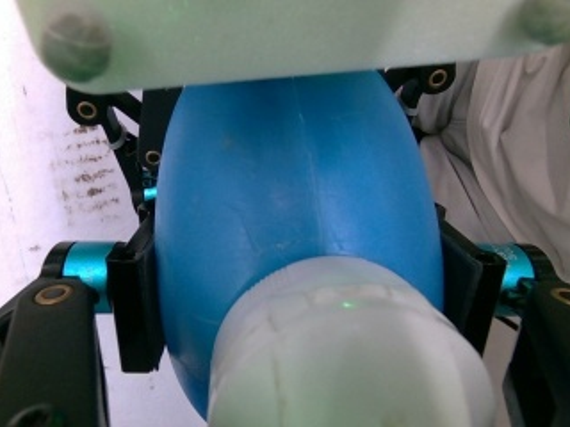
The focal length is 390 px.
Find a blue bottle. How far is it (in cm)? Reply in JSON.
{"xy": [293, 184], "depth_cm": 7.2}
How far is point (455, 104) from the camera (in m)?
0.447
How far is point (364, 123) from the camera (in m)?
0.077
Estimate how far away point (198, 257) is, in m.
0.075
